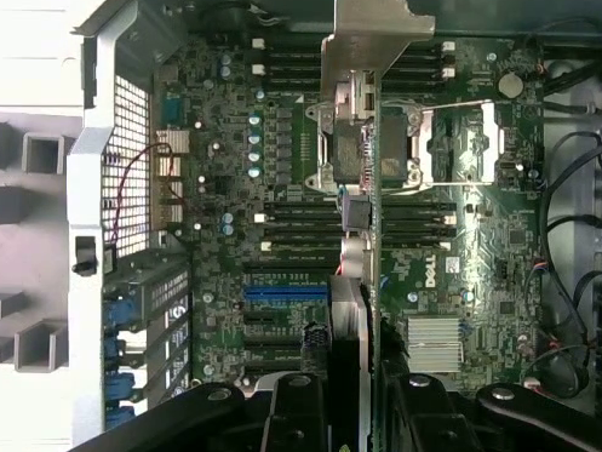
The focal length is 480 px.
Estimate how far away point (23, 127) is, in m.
0.390
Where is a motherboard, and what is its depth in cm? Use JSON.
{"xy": [250, 192], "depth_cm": 38.1}
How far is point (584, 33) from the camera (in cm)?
37.4
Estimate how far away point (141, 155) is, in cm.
32.3
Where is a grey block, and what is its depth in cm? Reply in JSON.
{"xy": [43, 343], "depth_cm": 37.1}
